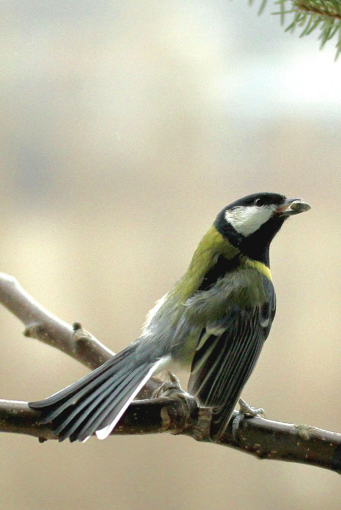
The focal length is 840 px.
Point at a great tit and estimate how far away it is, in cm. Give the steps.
Position in the image: (191, 327)
Edges: (83, 439), (308, 206)
Span in the image = √((308 - 83)² + (439 - 206)²) = 324 px
Physical span ≈ 12.3 cm
Distance from the camera = focal length · physical span / span in the image = 840 · 12.3 / 324 = 31.9 cm
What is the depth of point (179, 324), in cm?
32.3
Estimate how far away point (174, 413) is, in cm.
27.6
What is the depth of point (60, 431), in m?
0.252
